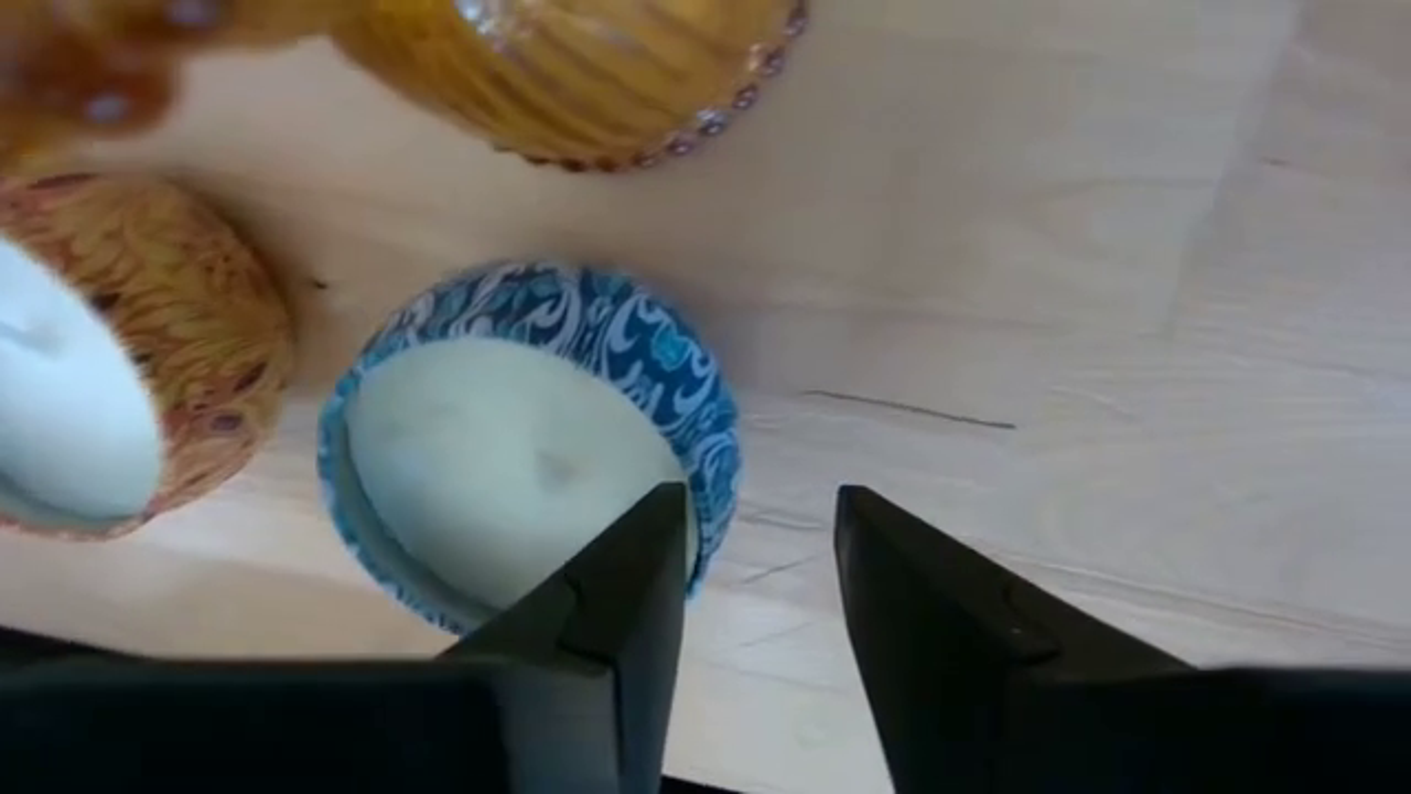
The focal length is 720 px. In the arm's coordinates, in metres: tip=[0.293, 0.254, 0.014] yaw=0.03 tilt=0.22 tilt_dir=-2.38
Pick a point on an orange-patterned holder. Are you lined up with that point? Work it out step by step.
Orange-patterned holder: at (122, 351)
Going straight down, the gripper lands at: (785, 424)
Gap right in the image ≈ -0.095 m
Gap up in the image ≈ 0.025 m
Image right, in the arm's axes = (cos(yaw), sin(yaw)) = (cos(0.03), sin(0.03)) = (1.000, 0.030)
Image up, in the arm's axes = (-sin(yaw), cos(yaw)) = (-0.030, 1.000)
Move = gap right × image right + gap up × image up = -0.095 × (1.000, 0.030) + 0.025 × (-0.030, 1.000) = (-0.096, 0.022) m
Goal = tip + move = (0.293, 0.254) + (-0.096, 0.022) = (0.197, 0.276) m
Length of the move = √((-0.096)² + 0.022²) = 0.098 m
Lined up (within 0.02 m)? 0.098 ≥ 0.02, so no
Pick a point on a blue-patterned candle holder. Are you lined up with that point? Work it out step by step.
Blue-patterned candle holder: at (530, 462)
Going straight down, the gripper lands at: (785, 424)
Gap right in the image ≈ -0.039 m
Gap up in the image ≈ 0.005 m (as if seen from straight overhead; perspective puts the point's pixel below the landing spot)
Image right, in the arm's axes = (cos(yaw), sin(yaw)) = (cos(0.03), sin(0.03)) = (1.000, 0.030)
Image up, in the arm's axes = (-sin(yaw), cos(yaw)) = (-0.030, 1.000)
Move = gap right × image right + gap up × image up = -0.039 × (1.000, 0.030) + 0.005 × (-0.030, 1.000) = (-0.039, 0.004) m
Goal = tip + move = (0.293, 0.254) + (-0.039, 0.004) = (0.254, 0.258) m
Length of the move = √((-0.039)² + 0.004²) = 0.039 m
Lined up (within 0.02 m)? 0.039 ≥ 0.02, so no
